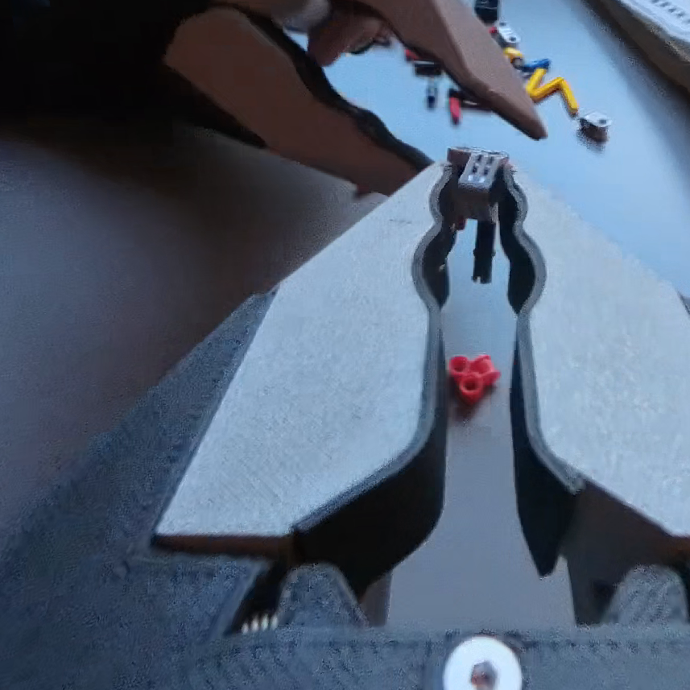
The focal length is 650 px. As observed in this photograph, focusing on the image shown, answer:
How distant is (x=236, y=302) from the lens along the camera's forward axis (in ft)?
0.837

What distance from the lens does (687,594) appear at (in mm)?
60

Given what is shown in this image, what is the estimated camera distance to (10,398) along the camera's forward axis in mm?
246

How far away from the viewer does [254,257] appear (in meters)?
0.266

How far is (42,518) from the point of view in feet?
0.252

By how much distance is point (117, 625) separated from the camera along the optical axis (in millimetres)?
67

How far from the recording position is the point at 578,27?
12.94 inches

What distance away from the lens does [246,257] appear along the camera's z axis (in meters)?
0.267

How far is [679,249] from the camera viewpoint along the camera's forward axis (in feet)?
0.778
